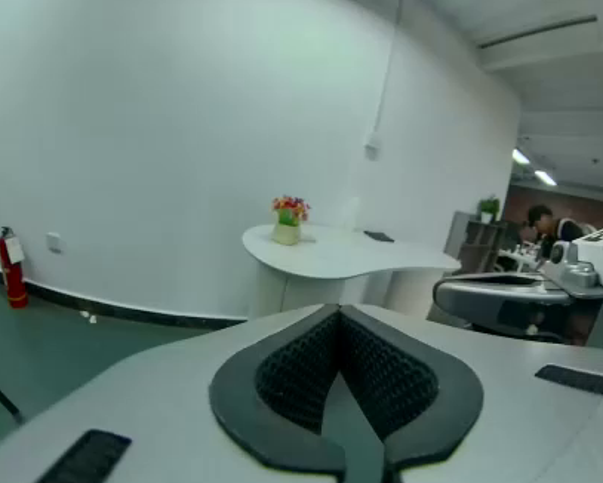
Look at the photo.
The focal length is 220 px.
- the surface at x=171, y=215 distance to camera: 109.4 centimetres
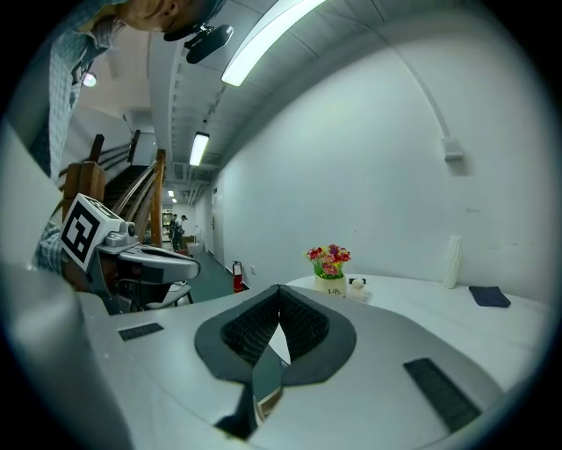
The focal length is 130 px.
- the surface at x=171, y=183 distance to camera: 377.0 centimetres
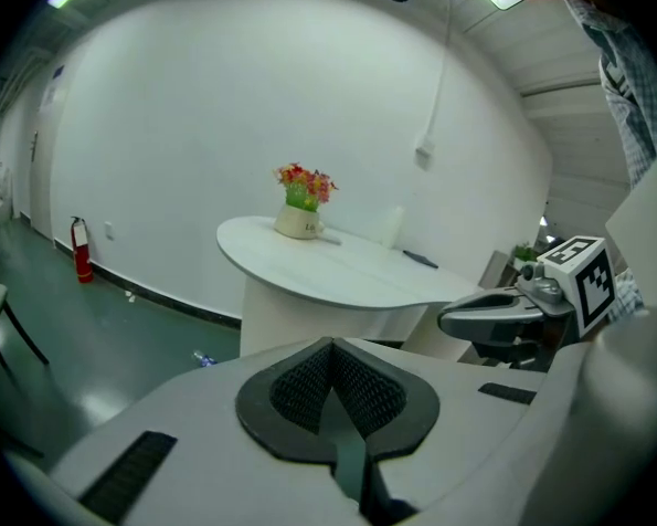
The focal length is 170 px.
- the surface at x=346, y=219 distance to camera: 79.0 centimetres
